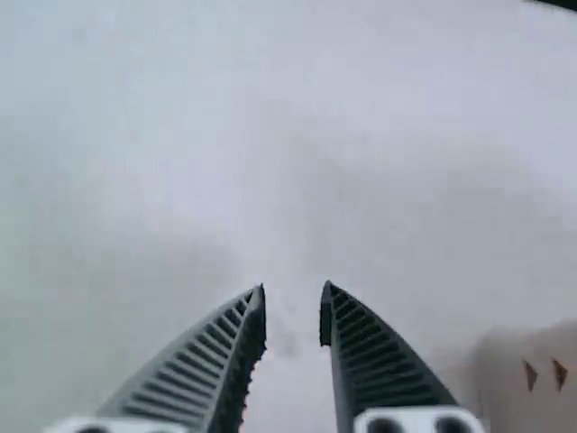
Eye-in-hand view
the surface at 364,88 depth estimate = 226 millimetres
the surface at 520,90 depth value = 238 millimetres
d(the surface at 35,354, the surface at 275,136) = 145 millimetres
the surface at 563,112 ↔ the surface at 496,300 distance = 120 millimetres
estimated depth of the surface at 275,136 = 211 millimetres
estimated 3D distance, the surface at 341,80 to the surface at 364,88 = 14 millimetres
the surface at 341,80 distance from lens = 226 millimetres
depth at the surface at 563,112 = 235 millimetres
